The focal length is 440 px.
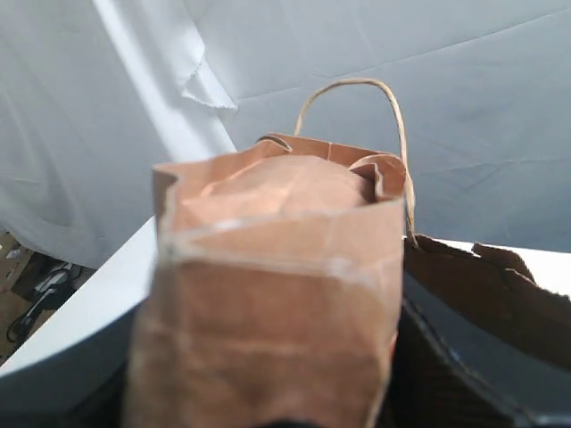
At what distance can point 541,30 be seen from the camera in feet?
2.15

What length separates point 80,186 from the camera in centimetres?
144.6

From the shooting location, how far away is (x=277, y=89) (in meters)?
0.95

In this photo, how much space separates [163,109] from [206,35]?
205 millimetres

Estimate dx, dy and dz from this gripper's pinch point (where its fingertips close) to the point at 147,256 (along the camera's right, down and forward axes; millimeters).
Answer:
(-247, 74, 669)

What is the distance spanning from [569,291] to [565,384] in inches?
18.06

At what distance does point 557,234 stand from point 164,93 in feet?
2.87

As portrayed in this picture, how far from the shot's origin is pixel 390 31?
0.76 meters

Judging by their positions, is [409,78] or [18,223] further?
[18,223]

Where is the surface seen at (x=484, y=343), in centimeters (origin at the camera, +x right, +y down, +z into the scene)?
(3.5, 2.6, 7.7)

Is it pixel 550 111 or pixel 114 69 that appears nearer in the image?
pixel 550 111

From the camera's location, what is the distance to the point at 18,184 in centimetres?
167.8

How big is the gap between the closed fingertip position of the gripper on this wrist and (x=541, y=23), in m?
0.71

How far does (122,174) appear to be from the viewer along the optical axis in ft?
4.19

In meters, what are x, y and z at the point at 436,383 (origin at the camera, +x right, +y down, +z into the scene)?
(0.026, 0.032, 0.076)

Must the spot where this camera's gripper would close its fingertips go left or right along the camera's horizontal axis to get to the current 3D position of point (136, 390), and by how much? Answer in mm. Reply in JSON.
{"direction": "left", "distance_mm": 25}

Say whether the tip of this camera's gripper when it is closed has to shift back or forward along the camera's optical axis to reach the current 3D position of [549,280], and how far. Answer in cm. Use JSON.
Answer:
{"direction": "forward", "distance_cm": 34.2}

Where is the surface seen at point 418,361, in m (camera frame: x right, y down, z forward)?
(0.026, 0.032, 0.086)

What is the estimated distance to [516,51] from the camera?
2.256 feet

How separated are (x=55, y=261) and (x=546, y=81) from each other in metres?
2.25

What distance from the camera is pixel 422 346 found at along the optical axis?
83mm

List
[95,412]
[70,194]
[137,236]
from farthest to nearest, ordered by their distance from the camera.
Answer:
[70,194] > [137,236] > [95,412]

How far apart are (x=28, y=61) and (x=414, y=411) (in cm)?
137.3

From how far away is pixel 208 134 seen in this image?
1.10m

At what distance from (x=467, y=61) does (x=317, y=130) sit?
1.115 ft

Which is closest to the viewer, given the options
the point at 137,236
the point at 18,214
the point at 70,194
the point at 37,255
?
the point at 137,236

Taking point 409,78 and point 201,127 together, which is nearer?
point 409,78
